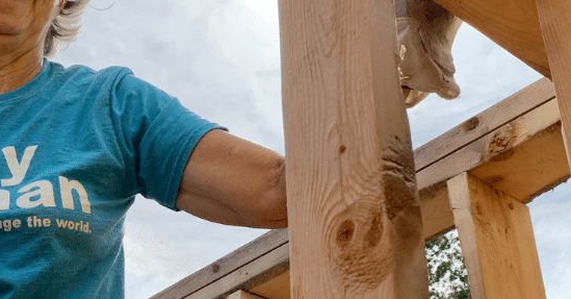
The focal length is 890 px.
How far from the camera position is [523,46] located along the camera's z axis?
214cm

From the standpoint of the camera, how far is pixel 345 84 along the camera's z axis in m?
1.27

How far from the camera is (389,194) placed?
1.16 m

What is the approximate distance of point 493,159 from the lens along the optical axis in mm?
2739

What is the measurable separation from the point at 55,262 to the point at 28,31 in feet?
1.92

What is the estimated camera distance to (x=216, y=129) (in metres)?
1.70

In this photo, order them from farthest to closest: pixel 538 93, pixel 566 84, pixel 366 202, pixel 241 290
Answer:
pixel 241 290 → pixel 538 93 → pixel 566 84 → pixel 366 202

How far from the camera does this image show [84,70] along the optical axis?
1.87 metres

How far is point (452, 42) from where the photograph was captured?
2273 mm

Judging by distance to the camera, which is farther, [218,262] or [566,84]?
[218,262]

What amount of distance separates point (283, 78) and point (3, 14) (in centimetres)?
74

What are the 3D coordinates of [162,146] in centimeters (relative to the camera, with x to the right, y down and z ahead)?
(-23, -1, 169)

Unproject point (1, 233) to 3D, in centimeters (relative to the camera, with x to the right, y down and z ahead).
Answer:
(-48, 14, 151)

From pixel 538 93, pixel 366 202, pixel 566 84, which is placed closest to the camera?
pixel 366 202

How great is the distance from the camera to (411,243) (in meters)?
1.14

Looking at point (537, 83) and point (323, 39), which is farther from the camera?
point (537, 83)

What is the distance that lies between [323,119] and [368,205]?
0.59ft

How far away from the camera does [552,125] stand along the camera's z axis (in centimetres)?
260

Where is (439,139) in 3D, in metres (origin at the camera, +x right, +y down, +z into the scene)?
(0.51, -0.03, 2.96)

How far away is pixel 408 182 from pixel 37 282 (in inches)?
26.1

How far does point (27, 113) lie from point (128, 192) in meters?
0.25

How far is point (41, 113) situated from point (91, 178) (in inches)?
7.6

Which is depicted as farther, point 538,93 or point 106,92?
point 538,93
